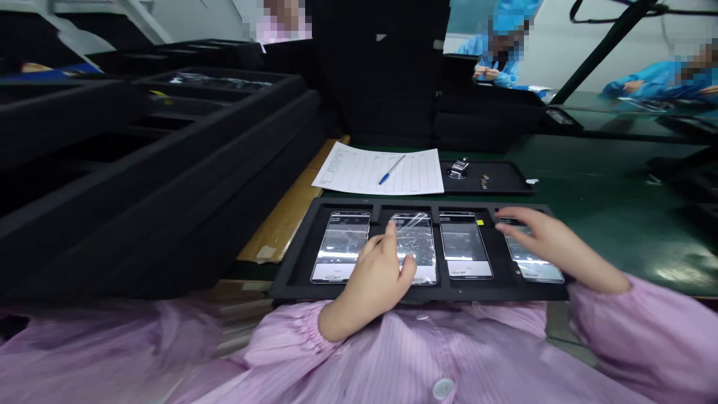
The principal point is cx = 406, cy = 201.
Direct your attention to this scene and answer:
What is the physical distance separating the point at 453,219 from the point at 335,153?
14.62 inches

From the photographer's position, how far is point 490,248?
323 millimetres

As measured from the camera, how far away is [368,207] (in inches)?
14.22

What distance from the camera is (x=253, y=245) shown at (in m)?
0.30

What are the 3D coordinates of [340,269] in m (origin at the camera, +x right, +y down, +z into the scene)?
(-0.103, 0.141, 0.280)

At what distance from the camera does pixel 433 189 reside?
0.41 meters

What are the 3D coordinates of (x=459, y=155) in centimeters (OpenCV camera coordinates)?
(17.9, -20.5, 58.9)

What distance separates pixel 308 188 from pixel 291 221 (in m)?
0.10

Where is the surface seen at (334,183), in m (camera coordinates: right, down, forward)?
(-0.162, -0.056, 0.408)

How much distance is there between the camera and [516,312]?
0.41 metres

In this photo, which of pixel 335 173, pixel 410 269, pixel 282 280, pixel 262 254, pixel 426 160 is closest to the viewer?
pixel 410 269

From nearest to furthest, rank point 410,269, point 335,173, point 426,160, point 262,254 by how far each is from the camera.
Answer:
1. point 410,269
2. point 262,254
3. point 335,173
4. point 426,160

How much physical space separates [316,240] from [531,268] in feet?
1.24

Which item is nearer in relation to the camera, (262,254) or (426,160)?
(262,254)

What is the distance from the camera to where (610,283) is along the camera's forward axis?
7.37 inches

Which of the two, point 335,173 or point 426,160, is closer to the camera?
point 335,173

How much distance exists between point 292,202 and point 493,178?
0.48m

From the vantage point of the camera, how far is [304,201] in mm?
373

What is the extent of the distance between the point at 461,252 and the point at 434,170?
26.2cm

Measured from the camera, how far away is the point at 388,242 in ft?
0.82

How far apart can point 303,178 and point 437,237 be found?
1.106 ft

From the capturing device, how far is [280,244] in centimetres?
30.7
